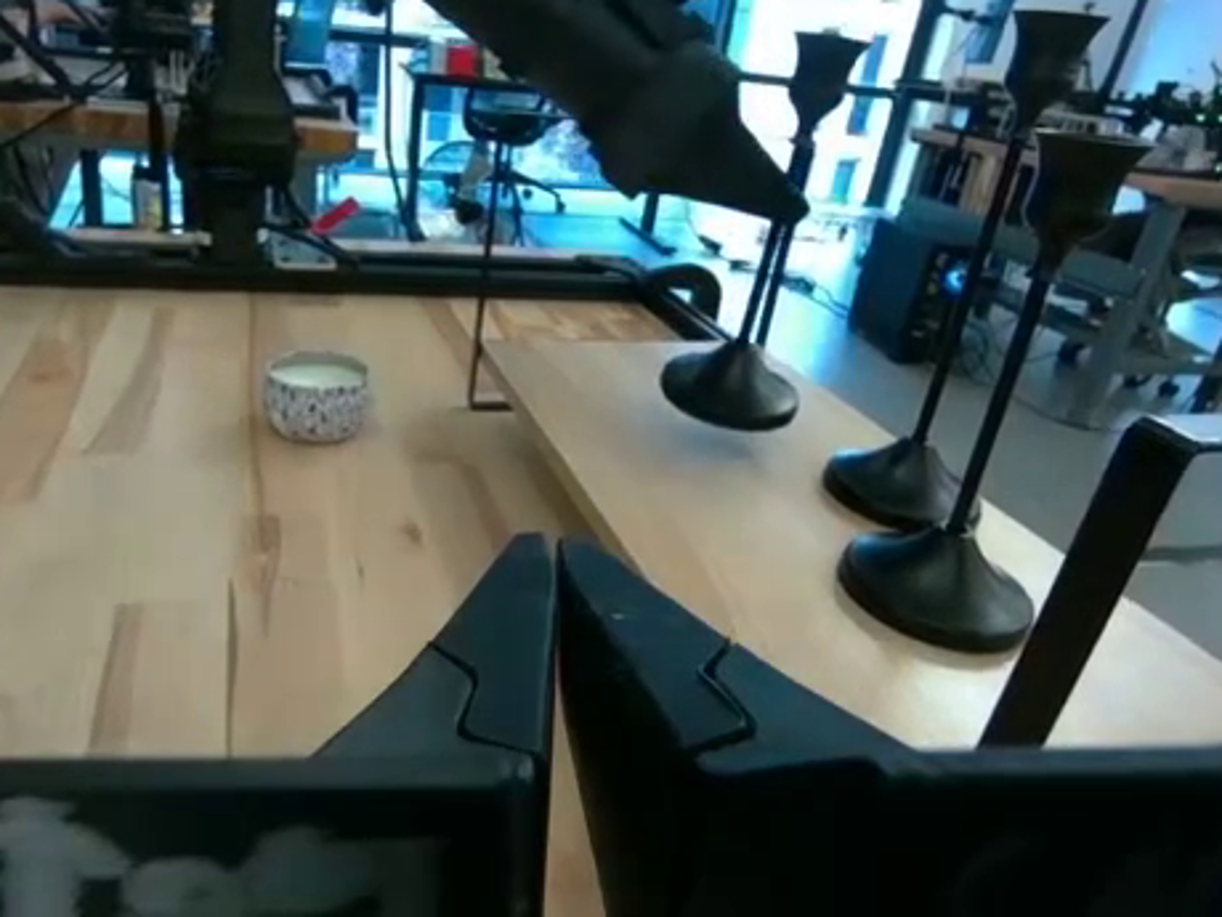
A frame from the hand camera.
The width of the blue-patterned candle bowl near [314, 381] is 55 mm.
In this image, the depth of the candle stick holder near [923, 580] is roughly 319 mm.
